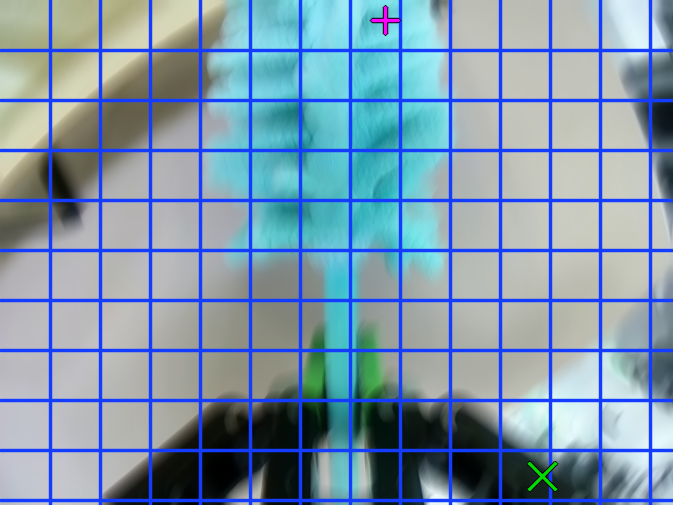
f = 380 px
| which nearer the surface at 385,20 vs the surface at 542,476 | the surface at 542,476 |
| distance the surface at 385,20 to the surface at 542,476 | 0.128 m |
